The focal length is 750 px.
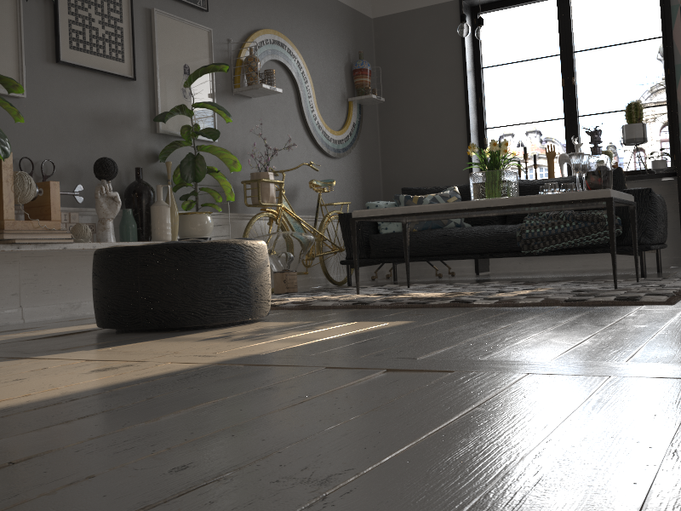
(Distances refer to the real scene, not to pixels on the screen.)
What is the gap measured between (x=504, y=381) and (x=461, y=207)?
2.62 meters

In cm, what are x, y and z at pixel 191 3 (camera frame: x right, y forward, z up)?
(-102, 508, 171)

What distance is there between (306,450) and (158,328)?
6.39 feet

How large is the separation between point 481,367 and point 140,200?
3.21 metres

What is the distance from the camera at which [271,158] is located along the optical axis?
559 centimetres

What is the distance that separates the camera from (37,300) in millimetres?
3970

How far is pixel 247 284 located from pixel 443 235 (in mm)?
2695

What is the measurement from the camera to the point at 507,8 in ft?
23.1

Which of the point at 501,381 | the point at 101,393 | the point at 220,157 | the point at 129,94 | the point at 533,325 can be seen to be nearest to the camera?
the point at 501,381

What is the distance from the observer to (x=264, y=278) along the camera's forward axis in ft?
10.2

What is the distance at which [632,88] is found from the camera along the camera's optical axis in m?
35.2

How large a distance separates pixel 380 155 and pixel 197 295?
4880 millimetres

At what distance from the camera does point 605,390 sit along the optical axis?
1.31m

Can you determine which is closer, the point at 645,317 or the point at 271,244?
the point at 645,317

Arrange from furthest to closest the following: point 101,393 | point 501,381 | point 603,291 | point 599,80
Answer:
point 599,80 → point 603,291 → point 101,393 → point 501,381

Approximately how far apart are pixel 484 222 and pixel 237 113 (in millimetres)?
2060

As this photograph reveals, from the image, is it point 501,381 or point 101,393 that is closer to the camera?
point 501,381

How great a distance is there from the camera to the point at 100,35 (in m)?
4.38

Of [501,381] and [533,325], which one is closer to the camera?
[501,381]

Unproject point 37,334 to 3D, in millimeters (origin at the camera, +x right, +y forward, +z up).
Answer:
(-1233, 3103, -320)

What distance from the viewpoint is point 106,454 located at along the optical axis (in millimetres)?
1059

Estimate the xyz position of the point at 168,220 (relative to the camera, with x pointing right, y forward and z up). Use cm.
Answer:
(-101, 441, 21)

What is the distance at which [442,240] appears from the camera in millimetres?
5395
